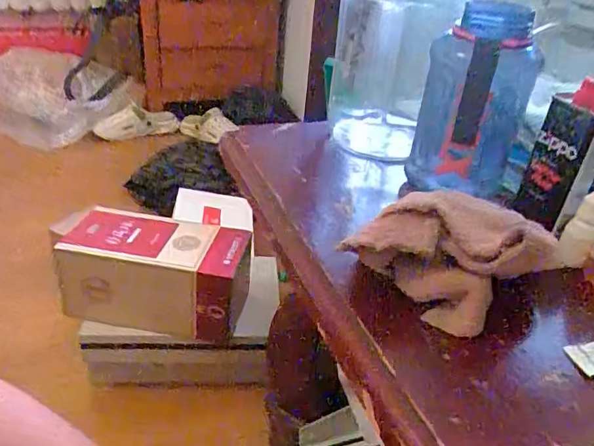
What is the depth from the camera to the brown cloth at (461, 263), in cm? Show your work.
Edges: (361, 227), (482, 330)
Physical size across the view ≈ 10.6 cm
Size in the image = √((482 − 361)² + (330 − 227)²) = 159 px
Focal length ≈ 510 px
Depth = focal length × physical size ÷ size in the image = 510 × 10.6 ÷ 159 = 34.0 cm
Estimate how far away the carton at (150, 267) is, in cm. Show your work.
Edges: (53, 259), (248, 290)
Physical size across the view ≈ 32.8 cm
Size in the image = √((248 − 53)² + (290 − 259)²) = 197 px
Depth = focal length × physical size ÷ size in the image = 510 × 32.8 ÷ 197 = 84.9 cm
